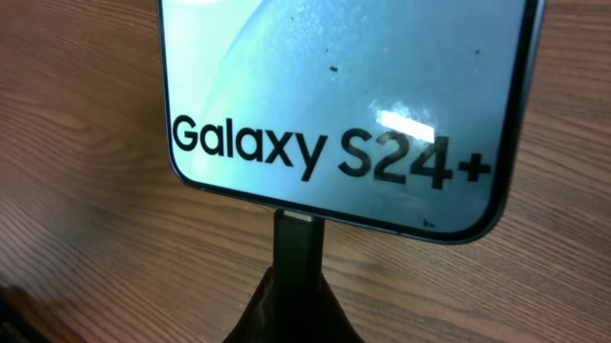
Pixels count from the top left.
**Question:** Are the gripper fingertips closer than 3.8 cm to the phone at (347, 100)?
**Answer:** no

